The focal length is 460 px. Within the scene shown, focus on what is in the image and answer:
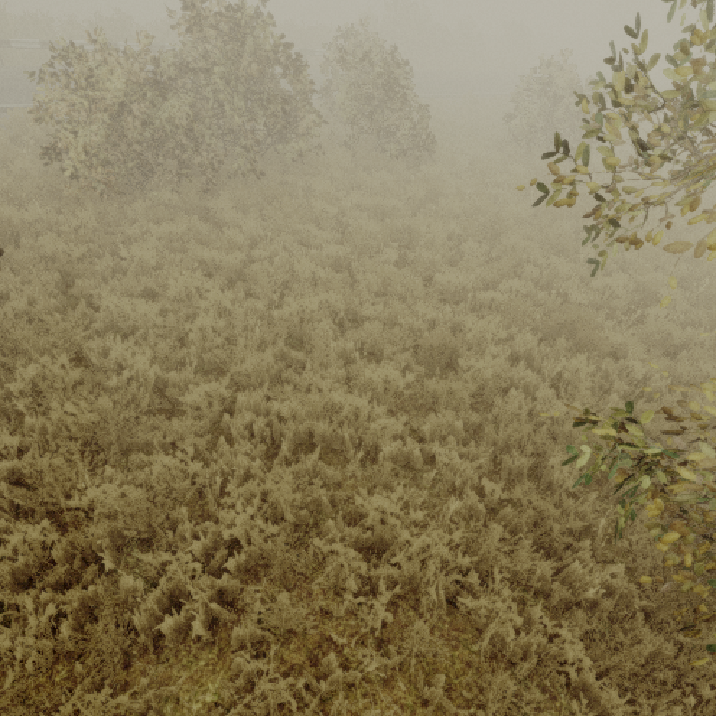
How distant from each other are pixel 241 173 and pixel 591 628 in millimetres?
10885

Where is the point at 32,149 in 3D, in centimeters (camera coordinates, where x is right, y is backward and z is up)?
(-765, -1151, 489)

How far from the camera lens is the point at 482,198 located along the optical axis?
34.8 feet

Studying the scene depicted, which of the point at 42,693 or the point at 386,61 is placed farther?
the point at 386,61

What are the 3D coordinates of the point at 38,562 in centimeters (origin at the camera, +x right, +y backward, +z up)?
(-273, -399, -176)

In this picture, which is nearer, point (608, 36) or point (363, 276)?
point (363, 276)

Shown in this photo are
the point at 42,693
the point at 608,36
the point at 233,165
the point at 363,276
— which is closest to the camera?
the point at 42,693

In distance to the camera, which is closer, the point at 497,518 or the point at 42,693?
the point at 42,693

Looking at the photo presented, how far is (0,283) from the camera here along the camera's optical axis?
7226mm

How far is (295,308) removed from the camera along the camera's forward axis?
21.5 feet

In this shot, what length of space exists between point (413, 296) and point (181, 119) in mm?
6364

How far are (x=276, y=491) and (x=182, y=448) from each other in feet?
4.16

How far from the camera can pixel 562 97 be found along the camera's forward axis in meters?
14.7

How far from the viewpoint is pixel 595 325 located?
22.3 feet

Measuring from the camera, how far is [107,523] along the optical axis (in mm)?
3883

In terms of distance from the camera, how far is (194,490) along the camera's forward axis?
4.32 meters

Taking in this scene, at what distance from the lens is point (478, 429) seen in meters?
5.65

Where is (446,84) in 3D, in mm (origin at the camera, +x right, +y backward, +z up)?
(4870, -25615, 14741)

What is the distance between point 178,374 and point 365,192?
7.61m

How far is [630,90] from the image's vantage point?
3.12 m

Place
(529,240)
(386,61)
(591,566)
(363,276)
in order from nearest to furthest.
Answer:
(591,566)
(363,276)
(529,240)
(386,61)

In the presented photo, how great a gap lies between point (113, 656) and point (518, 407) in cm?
473
